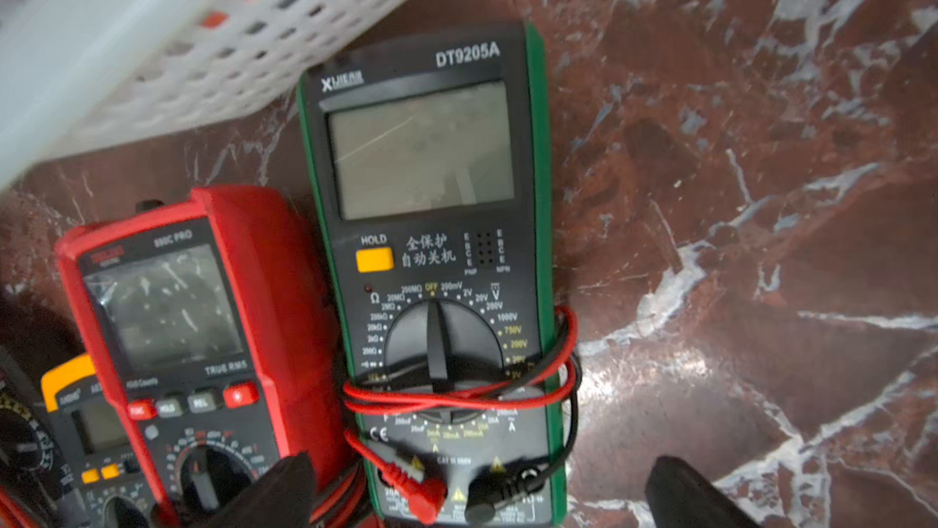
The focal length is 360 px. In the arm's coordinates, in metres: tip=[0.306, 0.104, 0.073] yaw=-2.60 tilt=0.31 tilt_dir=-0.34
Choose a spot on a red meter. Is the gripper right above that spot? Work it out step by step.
Red meter: pixel (202, 333)
Where the gripper would land: (497, 405)
Error right in the picture ≈ -0.106 m
Error up in the picture ≈ 0.020 m
Picture right, in the arm's axes = (cos(yaw), sin(yaw)) = (cos(-2.60), sin(-2.60)) = (-0.857, -0.516)
Picture up, in the arm's axes = (-sin(yaw), cos(yaw)) = (0.516, -0.857)
Move = error right * picture right + error up * picture up = -0.106 * (-0.857, -0.516) + 0.020 * (0.516, -0.857) = (0.101, 0.038) m
New position = tip + move = (0.306, 0.104) + (0.101, 0.038) = (0.407, 0.142) m
Distance to move = sqrt(0.101^2 + 0.038^2) = 0.108 m
Lined up (within 0.02 m)? 0.108 >= 0.02, so no
